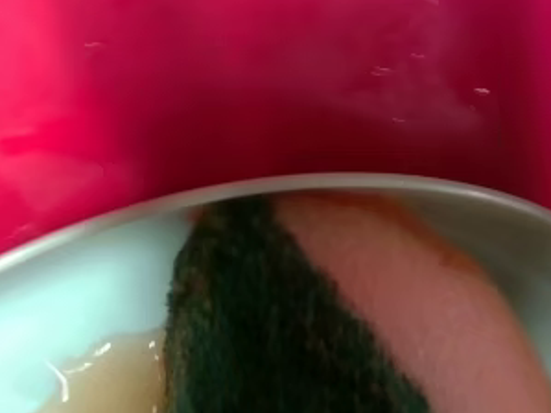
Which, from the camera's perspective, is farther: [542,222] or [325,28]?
[542,222]

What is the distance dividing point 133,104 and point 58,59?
0.011 metres

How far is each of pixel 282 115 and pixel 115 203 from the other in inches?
1.10

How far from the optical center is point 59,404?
0.095 meters

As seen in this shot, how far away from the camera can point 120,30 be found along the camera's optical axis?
7.8cm

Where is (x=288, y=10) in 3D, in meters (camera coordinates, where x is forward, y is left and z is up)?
(0.085, -0.001, 0.027)

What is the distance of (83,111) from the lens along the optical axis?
8.0 cm

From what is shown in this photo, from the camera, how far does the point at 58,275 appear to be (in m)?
0.086

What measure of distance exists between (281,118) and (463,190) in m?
0.035

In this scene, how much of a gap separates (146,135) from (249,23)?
0.021 metres

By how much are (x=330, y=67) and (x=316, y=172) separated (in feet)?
0.052

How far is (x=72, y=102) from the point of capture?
7.9cm

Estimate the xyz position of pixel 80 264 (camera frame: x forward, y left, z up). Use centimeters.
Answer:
(8.7, 2.9, -0.9)

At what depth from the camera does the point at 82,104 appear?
0.260 feet

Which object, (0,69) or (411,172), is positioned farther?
(411,172)

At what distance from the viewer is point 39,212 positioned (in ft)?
0.269

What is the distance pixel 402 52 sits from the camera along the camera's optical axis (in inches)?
3.67

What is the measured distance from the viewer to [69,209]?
0.274ft

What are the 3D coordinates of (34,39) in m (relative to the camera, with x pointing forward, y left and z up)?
(0.074, 0.031, 0.021)

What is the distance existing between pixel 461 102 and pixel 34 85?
0.214 feet

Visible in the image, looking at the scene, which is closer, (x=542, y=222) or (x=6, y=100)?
(x=6, y=100)
